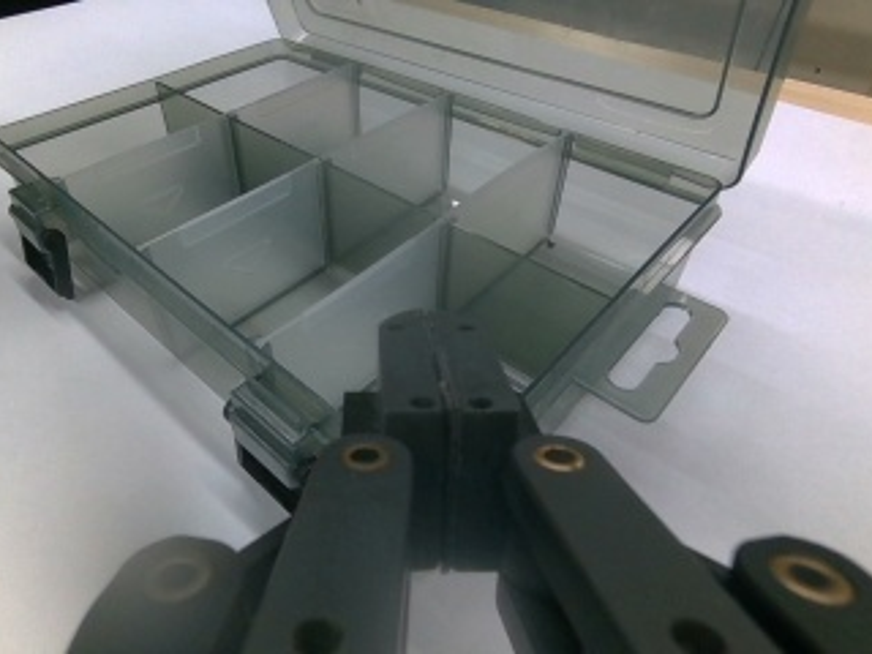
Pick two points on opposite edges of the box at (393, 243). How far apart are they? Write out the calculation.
Real size ≈ 19.7 cm
Endpoints: (23, 243), (693, 243)
Size in the image = 693 − 23 = 670 px
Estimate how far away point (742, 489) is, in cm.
14.3
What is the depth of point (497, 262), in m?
0.150
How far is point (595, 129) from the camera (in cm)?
18.2
